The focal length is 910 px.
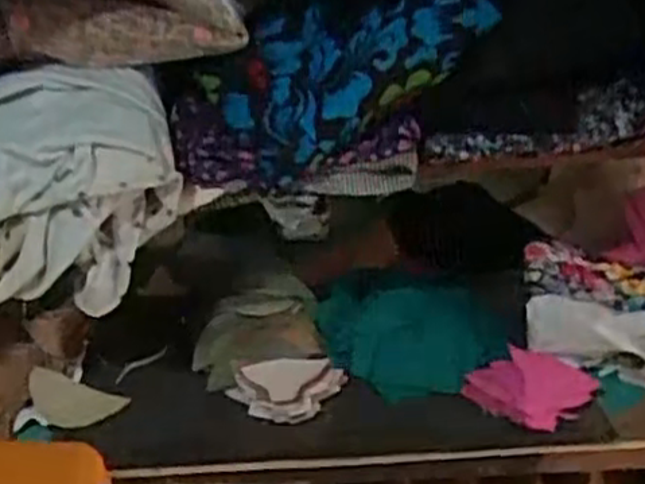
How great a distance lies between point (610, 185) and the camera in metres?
1.141

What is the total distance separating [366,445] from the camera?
883 mm

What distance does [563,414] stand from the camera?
894 millimetres

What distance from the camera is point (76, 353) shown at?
0.960 meters

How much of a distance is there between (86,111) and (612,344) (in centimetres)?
54.5

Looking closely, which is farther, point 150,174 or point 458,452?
point 458,452

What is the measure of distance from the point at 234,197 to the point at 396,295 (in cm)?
27.8

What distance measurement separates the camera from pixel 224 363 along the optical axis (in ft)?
3.049

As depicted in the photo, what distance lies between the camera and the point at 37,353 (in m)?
0.957

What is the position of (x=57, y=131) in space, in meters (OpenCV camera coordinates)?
(-0.218, -0.091, 0.729)

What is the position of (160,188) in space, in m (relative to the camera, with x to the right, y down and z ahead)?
(-0.135, -0.045, 0.752)

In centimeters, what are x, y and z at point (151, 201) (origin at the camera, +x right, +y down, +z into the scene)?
(-14.5, -3.4, 76.2)

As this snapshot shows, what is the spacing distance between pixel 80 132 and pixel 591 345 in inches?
20.89

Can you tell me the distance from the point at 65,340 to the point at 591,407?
0.542 metres

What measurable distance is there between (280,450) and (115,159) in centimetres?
33.3

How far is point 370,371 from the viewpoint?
939 millimetres

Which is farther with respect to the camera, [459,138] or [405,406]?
[405,406]

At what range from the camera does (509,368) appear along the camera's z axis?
0.925 metres

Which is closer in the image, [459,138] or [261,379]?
[459,138]

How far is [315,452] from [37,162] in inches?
15.15

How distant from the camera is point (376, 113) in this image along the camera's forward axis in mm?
749
